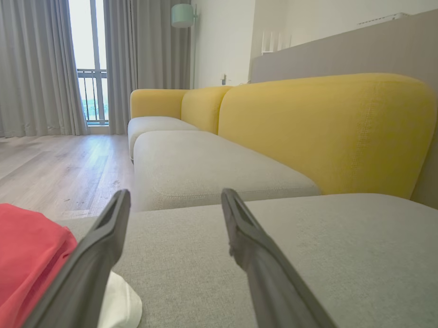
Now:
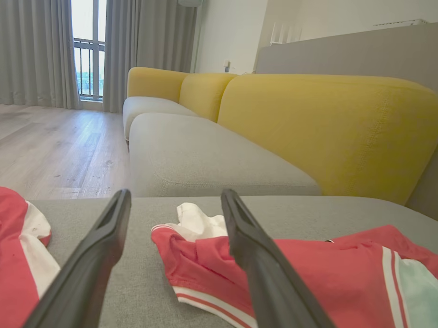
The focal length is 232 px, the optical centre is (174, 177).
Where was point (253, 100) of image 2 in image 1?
[248, 109]
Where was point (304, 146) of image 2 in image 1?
[300, 149]
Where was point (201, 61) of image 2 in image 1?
[199, 77]
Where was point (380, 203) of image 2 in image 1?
[377, 197]
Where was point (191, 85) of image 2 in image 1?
[191, 101]
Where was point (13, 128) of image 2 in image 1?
[25, 158]
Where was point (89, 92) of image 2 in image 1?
[95, 117]
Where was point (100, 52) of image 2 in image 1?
[103, 79]
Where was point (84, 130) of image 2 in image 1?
[92, 154]
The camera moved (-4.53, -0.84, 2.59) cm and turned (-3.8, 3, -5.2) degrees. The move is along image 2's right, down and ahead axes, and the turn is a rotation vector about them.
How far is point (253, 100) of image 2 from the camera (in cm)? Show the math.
Match in image 1: (248, 109)
Lens distortion: small
Without the rotation = (248, 109) rotated by (3.8, -3, 5.2) degrees = (243, 100)
Shift in x = 243 − 253 = -10 px
Pixels from centre = 243 − 174 = 69 px
Depth = (focal length × move right − pixels from centre × move ahead) ÷ shift = (232 × (-4.53) − 69 × 2.59) ÷ (-10) = (-1050.96 − 178.71) ÷ (-10) = -1229.67 ÷ (-10) = 123.0 cm
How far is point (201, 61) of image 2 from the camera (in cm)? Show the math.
Match in image 1: (199, 77)
Lens distortion: small
Without the rotation = (199, 77) rotated by (3.8, -3, 5.2) degrees = (197, 61)
Shift in x = 197 − 201 = -4 px, too small to triangulate
Depth ≈ 298.9 cm
